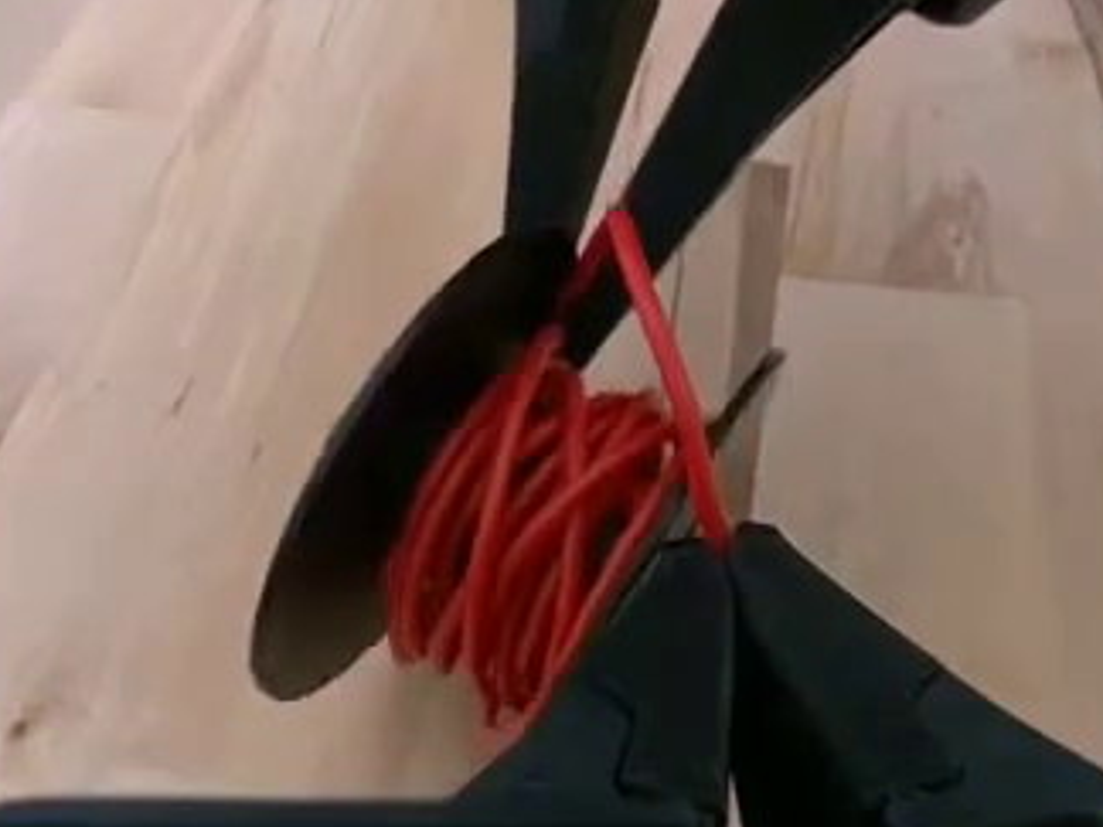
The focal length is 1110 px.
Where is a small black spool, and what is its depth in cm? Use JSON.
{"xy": [321, 604], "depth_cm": 11.9}
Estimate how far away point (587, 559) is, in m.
0.12
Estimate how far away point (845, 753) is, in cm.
6.4
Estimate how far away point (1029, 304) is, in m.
0.20
